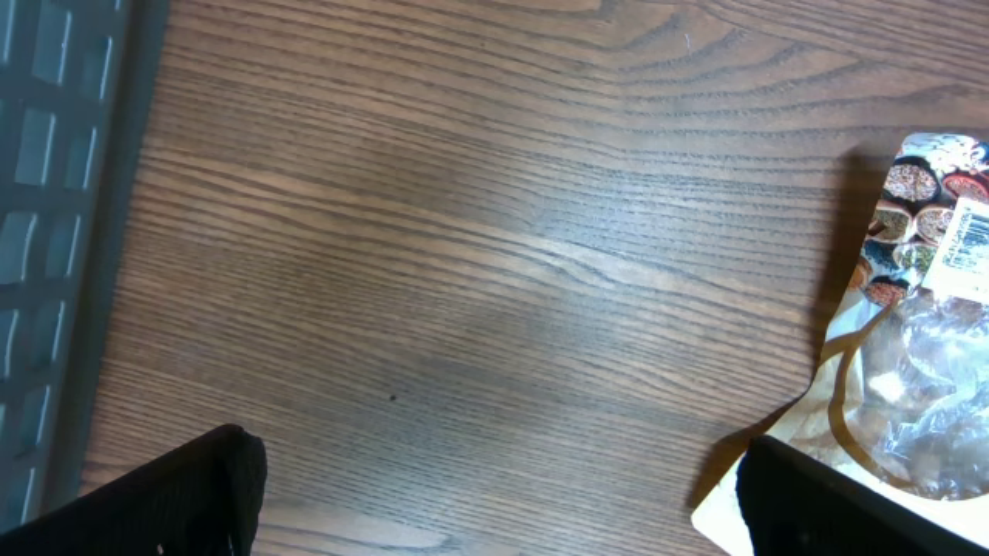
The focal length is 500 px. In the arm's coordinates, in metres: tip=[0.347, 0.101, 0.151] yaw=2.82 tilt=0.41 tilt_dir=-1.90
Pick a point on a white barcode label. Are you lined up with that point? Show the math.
White barcode label: pixel (955, 277)
Going straight down, the gripper lands at: (493, 332)
Offset right in the picture ≈ 0.190 m
Offset up in the picture ≈ 0.032 m
Picture right, in the arm's axes = (cos(yaw), sin(yaw)) = (cos(2.82), sin(2.82)) = (-0.949, 0.316)
Picture up, in the arm's axes = (-sin(yaw), cos(yaw)) = (-0.316, -0.949)
Move = offset right × picture right + offset up × picture up = 0.190 × (-0.949, 0.316) + 0.032 × (-0.316, -0.949) = (-0.190, 0.030) m
Goal = tip + move = (0.347, 0.101) + (-0.190, 0.030) = (0.157, 0.131) m
Length of the move = √((-0.190)² + 0.030²) = 0.192 m
Lined up (within 0.02 m)? 0.192 ≥ 0.02, so no
